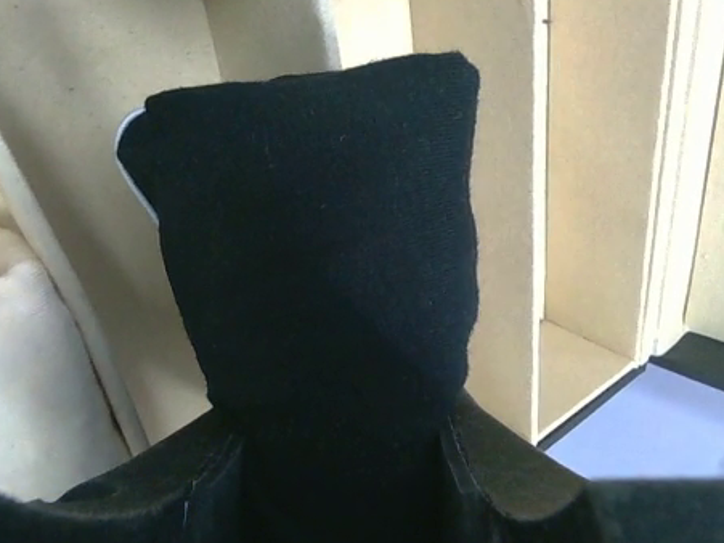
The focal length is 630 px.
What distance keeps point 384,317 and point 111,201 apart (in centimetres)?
7.3

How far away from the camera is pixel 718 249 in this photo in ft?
0.698

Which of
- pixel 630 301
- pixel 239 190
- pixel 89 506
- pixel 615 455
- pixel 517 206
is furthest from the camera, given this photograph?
pixel 615 455

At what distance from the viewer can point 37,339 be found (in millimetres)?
94

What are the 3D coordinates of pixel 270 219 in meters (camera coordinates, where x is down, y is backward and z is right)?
(-0.007, -0.090, -0.013)

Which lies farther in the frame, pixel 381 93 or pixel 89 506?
pixel 381 93

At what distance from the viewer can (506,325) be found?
18.3 cm

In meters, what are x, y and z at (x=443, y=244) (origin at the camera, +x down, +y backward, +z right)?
(-0.004, -0.097, 0.013)

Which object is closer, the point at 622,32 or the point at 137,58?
the point at 137,58

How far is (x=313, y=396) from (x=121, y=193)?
7.1cm

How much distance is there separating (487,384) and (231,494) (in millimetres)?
122

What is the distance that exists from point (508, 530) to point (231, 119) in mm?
64

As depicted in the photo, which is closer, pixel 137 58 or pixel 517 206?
pixel 137 58

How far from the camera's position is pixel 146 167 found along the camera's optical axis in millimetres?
94

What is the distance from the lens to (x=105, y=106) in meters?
0.129

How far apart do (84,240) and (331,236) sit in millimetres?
69

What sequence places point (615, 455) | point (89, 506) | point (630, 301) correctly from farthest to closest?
point (615, 455)
point (630, 301)
point (89, 506)

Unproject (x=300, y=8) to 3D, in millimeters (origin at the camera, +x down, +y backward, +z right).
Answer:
(-45, -109, -10)

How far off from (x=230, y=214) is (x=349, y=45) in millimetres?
84

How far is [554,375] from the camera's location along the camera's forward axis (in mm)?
221

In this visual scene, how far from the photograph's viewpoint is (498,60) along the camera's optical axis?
150 millimetres

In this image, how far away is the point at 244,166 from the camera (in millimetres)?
89

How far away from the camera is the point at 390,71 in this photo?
95 mm
